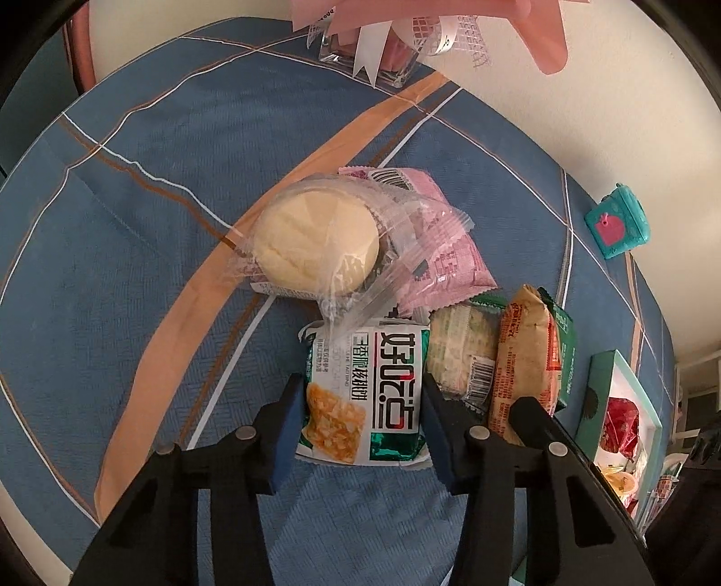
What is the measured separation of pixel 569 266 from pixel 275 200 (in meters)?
0.274

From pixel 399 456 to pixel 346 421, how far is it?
0.026 meters

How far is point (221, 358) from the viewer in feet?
0.409

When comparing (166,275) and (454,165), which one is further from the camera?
(454,165)

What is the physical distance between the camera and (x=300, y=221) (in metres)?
0.106

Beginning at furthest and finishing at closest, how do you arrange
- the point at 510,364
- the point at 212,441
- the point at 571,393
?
the point at 571,393 > the point at 510,364 > the point at 212,441

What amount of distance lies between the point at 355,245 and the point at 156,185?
150 millimetres

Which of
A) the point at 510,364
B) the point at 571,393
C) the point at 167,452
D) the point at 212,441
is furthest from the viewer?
the point at 571,393

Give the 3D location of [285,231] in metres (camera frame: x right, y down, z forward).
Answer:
(-0.030, -0.032, 0.108)

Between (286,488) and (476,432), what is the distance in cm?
9.9

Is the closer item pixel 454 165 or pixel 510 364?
pixel 510 364

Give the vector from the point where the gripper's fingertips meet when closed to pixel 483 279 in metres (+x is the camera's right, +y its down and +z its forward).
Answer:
(0.068, -0.051, 0.009)

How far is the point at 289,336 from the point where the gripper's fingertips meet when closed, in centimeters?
4.1

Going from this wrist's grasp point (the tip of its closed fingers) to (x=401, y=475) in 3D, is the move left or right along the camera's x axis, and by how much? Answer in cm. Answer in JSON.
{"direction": "right", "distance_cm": 2.3}

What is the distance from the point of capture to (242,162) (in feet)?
0.512

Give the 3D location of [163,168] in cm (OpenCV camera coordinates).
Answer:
(-13.7, -9.9, 13.9)

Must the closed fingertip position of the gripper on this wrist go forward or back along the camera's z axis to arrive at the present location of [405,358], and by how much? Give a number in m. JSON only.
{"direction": "back", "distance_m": 0.020}

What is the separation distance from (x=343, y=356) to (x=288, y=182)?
11.9cm

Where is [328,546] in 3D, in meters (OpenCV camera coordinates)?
(-0.017, 0.129, 0.109)

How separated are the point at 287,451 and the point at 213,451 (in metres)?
0.024

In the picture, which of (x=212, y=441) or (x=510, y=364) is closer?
(x=212, y=441)

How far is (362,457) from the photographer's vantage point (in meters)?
0.101

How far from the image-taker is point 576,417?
17.8 cm

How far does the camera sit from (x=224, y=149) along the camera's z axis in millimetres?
155

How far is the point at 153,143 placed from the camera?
0.141m

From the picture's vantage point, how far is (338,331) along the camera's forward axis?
116mm

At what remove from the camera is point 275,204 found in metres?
0.113
